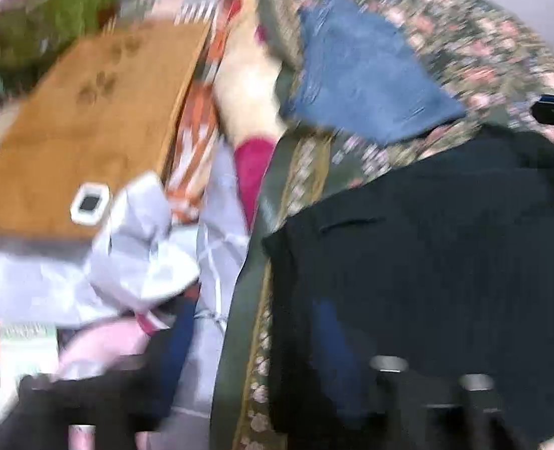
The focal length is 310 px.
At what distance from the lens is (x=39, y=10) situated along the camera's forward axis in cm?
69.7

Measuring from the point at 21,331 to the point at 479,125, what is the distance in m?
0.625

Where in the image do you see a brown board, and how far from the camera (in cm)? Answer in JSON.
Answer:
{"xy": [81, 130], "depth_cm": 36.4}

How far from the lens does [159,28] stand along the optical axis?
529 mm

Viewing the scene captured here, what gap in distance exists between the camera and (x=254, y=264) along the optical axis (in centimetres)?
24.2

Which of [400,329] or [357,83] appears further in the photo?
[357,83]

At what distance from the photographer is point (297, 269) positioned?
0.201m

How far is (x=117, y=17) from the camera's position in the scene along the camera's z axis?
0.657 metres

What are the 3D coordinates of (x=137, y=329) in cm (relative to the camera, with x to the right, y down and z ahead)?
(-14.9, 11.3, 29.5)

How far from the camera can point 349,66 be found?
0.407 m

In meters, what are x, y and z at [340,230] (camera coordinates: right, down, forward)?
(0.044, 0.003, 0.209)

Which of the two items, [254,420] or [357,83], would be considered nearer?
[254,420]

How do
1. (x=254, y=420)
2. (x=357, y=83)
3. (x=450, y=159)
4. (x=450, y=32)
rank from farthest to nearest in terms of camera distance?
(x=450, y=32) > (x=357, y=83) > (x=450, y=159) > (x=254, y=420)

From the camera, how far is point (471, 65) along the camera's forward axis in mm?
376

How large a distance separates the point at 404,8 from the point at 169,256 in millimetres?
673

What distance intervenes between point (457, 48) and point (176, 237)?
59.5cm

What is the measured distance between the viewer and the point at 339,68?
400 mm

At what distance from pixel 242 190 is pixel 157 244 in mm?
107
